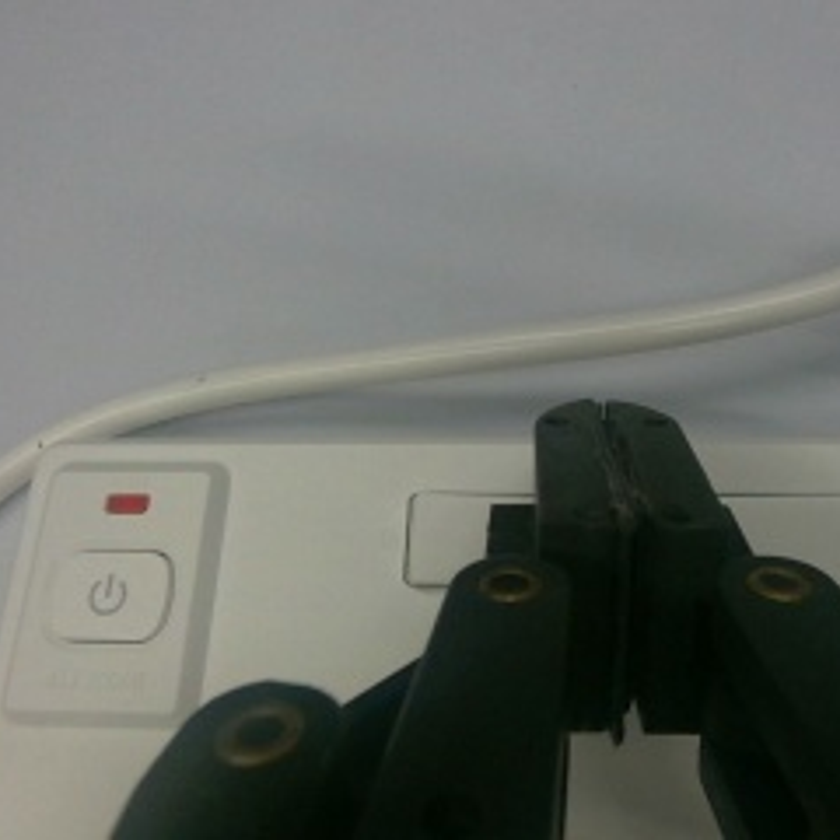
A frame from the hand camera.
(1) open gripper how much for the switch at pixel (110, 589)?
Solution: 1.8 cm
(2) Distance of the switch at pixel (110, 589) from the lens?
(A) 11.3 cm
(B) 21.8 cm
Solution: A
